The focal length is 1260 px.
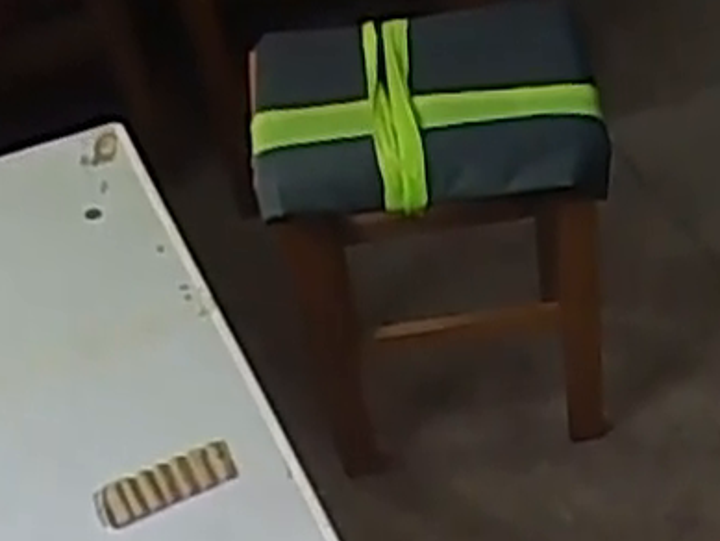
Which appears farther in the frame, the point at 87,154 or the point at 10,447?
the point at 87,154

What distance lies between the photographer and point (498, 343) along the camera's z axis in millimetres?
1432

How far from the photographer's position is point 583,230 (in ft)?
5.027

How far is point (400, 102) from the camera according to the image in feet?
3.961

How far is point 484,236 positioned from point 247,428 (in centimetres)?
96.9

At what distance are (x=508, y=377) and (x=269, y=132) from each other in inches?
17.59

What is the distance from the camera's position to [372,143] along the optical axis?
119.8 cm

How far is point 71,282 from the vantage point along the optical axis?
669 mm

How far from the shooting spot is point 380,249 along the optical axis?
153.8 centimetres

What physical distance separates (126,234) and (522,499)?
0.809m

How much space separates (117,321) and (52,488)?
0.315 ft

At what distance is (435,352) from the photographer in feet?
4.849

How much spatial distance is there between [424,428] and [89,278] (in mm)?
891

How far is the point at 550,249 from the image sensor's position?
1.529 m

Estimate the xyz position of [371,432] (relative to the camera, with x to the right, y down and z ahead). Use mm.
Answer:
(15, 192, 1512)

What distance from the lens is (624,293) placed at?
1.613 meters

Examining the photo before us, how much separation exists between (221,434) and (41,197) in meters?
0.203

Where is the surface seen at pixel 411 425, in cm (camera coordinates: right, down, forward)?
(6.3, 18.5, 151.6)

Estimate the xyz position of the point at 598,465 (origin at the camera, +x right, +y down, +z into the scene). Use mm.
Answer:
(273, 226, 1427)
